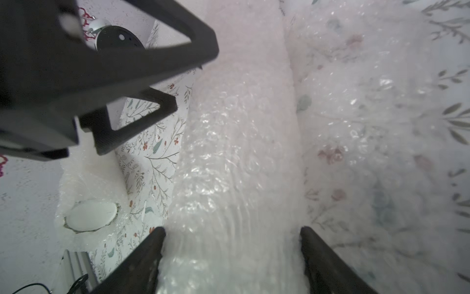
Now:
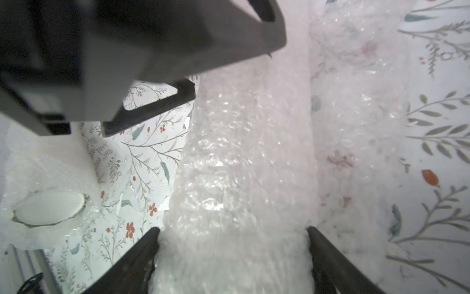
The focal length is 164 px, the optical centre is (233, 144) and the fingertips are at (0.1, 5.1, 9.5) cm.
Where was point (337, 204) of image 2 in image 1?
[330, 199]
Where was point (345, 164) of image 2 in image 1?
[337, 157]
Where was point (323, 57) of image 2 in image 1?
[311, 56]
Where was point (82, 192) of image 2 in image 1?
[114, 202]
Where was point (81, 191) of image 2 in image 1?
[113, 200]
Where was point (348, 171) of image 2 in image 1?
[340, 164]
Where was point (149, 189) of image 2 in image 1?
[166, 196]
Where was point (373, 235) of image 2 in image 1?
[367, 227]
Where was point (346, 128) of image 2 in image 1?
[336, 122]
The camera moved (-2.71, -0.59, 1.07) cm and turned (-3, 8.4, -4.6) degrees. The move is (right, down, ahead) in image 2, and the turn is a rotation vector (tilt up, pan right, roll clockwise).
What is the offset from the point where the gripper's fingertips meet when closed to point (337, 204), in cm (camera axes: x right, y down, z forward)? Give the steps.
Match in image 1: (330, 199)
Lens distortion: small
Without the rotation = (330, 199) rotated by (3, -8.4, 4.6) degrees = (295, 192)
Parallax in x = 295 − 337 = -42 px
Pixels from centre = 295 − 233 = 62 px
Depth = (focal length × move right − pixels from centre × move ahead) / parallax = (164 × (-2.71) − 62 × 1.07) / (-42) = (-444.44 − 66.34) / (-42) = -510.78 / (-42) = 12.2 cm
Right of the camera ≈ 7.8 cm
Down from the camera ≈ 4.2 cm
From the fingertips = (right, down, depth) − fingertips = (7.8, 4.2, 12.2) − (0.1, 5.1, 9.5) = (7.7, -0.9, 2.7) cm
If I closed now, would that point be between the fingertips? no
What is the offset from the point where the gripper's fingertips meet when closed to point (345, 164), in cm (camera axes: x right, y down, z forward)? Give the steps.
Match in image 1: (337, 157)
Lens distortion: small
Without the rotation = (337, 157) rotated by (3, -8.4, 4.6) degrees = (305, 154)
Parallax in x = 305 − 345 = -40 px
Pixels from centre = 305 − 233 = 72 px
Depth = (focal length × move right − pixels from centre × move ahead) / parallax = (164 × (-2.71) − 72 × 1.07) / (-40) = (-444.44 − 77.04) / (-40) = -521.48 / (-40) = 13.0 cm
Right of the camera = (x − centre x) × depth / focal length = (345 − 233) × 13.0 / 164 = 8.9 cm
Down from the camera = (y − centre y) × depth / focal length = (164 − 144) × 13.0 / 164 = 1.6 cm
From the fingertips = (right, down, depth) − fingertips = (8.9, 1.6, 13.0) − (0.1, 5.1, 9.5) = (8.8, -3.5, 3.5) cm
If I closed now, would that point be between the fingertips? no
